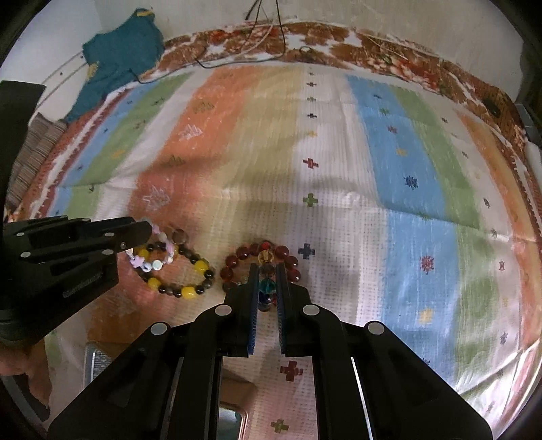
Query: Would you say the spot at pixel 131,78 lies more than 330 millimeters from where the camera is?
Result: yes
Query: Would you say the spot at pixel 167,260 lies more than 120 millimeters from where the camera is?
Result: yes
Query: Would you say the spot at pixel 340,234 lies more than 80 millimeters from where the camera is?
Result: yes
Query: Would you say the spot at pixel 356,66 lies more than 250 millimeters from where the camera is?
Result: yes
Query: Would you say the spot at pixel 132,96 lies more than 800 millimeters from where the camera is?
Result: no
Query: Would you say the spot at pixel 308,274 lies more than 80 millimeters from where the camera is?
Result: yes
